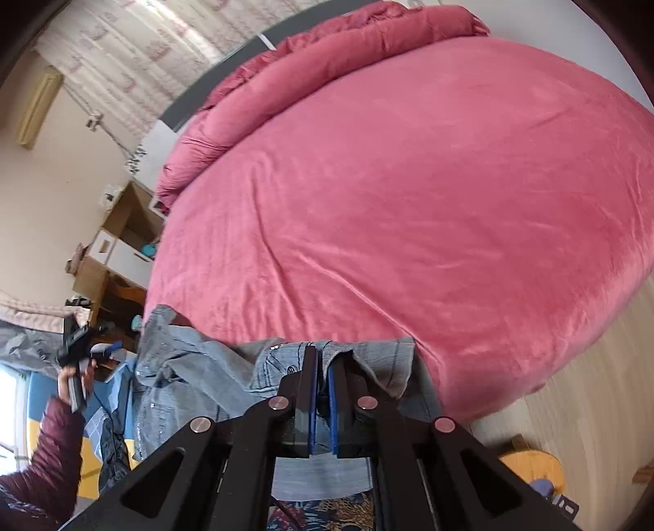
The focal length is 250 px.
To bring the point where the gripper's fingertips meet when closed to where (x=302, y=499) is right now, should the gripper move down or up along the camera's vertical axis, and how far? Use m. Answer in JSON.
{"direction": "down", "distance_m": 0.194}

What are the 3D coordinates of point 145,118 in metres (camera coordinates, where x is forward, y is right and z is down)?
(1.255, -1.366, -1.296)

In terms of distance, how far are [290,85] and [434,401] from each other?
986mm

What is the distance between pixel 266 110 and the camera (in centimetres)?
74.8

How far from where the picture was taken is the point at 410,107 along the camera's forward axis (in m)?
0.41

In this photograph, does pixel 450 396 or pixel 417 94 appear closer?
pixel 450 396

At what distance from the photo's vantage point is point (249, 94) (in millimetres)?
719

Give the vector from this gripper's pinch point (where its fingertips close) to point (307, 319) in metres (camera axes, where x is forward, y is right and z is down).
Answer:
(0.185, -0.019, 0.006)

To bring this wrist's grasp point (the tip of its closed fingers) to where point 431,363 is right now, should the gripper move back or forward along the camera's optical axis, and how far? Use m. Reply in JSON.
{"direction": "forward", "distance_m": 0.087}

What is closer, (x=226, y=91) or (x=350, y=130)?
(x=350, y=130)

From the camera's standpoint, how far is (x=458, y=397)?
19.4 cm

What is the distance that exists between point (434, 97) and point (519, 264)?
425mm

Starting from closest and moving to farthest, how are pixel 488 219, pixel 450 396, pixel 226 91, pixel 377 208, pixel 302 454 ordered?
pixel 302 454
pixel 450 396
pixel 488 219
pixel 377 208
pixel 226 91

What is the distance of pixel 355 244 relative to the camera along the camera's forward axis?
1.065 ft

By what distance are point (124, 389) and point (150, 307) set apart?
0.55m

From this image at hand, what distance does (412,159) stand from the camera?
1.111 feet

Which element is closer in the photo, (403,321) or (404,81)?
(403,321)

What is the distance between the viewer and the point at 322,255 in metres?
0.34

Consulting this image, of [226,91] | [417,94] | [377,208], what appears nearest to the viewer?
[377,208]

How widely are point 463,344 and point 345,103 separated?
65.3cm

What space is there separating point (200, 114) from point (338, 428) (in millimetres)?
1506

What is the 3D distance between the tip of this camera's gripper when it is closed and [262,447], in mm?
74

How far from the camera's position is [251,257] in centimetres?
42.6

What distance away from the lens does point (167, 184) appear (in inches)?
36.96

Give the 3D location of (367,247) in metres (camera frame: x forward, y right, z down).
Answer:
(0.313, 0.058, -0.048)

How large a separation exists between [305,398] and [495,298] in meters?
0.22

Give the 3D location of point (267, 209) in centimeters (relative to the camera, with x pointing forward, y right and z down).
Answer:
(46.8, -10.6, -14.8)
